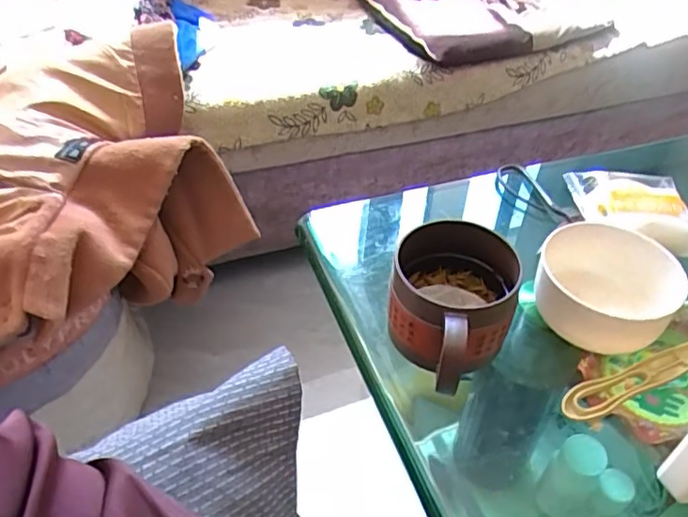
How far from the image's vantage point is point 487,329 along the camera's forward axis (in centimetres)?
41.1

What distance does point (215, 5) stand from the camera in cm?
110.9

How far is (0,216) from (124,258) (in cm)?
12.2

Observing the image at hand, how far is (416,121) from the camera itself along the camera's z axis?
980 mm

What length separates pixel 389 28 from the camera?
0.997 m

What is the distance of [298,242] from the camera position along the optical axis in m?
1.109

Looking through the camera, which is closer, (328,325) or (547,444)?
(547,444)

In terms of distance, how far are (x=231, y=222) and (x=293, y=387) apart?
0.408 meters

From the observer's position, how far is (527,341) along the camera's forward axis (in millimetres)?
510

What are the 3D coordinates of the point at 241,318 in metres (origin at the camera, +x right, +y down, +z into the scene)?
(-0.183, 0.107, 1.064)

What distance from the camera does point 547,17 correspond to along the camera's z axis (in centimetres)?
106.5

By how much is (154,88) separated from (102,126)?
92 mm

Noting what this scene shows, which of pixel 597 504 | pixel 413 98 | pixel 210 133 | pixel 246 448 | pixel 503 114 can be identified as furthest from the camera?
pixel 503 114

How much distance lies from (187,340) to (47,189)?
45.2 centimetres

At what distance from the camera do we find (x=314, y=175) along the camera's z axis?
995mm

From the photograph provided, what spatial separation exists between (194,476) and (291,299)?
74.2 centimetres

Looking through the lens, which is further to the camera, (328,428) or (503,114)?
(503,114)

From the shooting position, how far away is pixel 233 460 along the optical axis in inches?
14.41

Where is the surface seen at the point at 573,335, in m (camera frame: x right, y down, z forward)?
(0.183, 0.061, 0.456)

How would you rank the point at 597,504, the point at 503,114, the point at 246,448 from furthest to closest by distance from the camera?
the point at 503,114 → the point at 597,504 → the point at 246,448

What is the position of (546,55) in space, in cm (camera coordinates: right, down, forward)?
(35.6, -35.5, 100.6)

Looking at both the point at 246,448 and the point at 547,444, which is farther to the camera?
the point at 547,444

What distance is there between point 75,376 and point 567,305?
540 millimetres
